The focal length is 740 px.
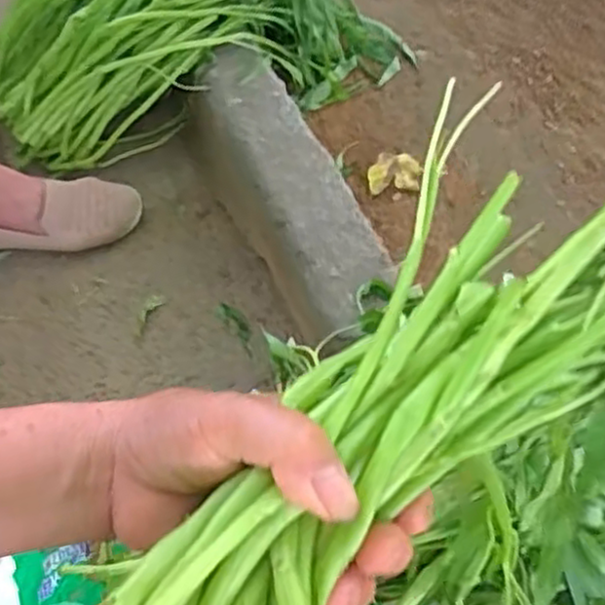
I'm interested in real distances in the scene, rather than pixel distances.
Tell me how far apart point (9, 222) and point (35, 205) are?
0.039m

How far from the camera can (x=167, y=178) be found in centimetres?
97.2

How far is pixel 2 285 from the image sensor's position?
867 millimetres

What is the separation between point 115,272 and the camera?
0.898 metres

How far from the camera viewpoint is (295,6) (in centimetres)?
92.4

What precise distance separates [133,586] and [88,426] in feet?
0.225

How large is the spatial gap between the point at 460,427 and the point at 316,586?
7.3 centimetres

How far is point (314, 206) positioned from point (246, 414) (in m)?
0.572

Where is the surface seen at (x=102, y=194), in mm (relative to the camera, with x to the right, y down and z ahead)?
(-247, -131, 884)

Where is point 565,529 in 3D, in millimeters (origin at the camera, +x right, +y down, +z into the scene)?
(154, 137, 468)

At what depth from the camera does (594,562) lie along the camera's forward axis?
1.812ft

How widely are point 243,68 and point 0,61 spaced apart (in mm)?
352

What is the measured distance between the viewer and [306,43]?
95.0 centimetres

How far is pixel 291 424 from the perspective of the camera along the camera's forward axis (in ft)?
0.784

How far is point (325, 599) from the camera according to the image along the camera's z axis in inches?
9.53

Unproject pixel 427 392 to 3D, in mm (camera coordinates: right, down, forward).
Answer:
(40, 30, 255)

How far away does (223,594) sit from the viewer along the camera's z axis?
231 mm

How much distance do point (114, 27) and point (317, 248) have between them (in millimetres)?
363
